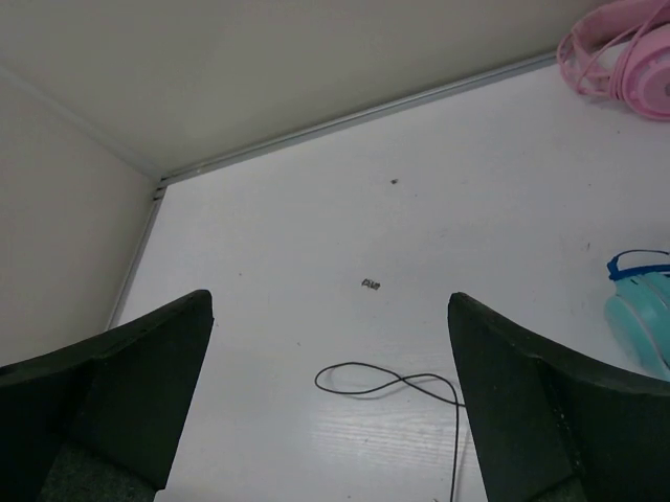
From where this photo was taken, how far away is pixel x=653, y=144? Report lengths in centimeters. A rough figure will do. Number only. 46
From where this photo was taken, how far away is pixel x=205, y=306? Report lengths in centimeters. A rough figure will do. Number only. 14
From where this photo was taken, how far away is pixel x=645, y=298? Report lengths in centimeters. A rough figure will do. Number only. 33
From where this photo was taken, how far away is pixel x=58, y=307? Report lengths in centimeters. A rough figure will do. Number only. 79
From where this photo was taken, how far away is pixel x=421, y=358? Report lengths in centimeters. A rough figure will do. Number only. 48
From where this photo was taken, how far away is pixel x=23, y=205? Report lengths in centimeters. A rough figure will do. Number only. 76
